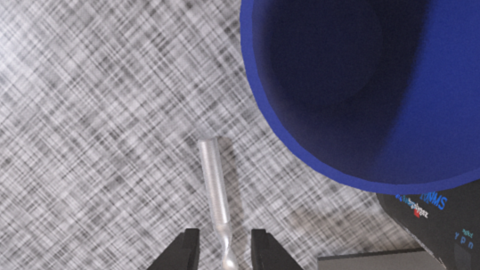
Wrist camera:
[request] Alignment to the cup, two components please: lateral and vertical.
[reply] Right: 0.082 m, up: 0.079 m.
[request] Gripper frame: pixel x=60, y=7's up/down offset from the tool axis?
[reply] Up: 0.107 m.
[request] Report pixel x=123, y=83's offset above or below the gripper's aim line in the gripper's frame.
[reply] Up: 0.068 m.
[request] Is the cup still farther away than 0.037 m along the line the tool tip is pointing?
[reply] Nope.
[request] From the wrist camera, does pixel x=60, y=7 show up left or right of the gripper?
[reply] Left.
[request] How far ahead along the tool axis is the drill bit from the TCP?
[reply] 0.040 m.
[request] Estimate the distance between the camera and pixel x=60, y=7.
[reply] 0.177 m.
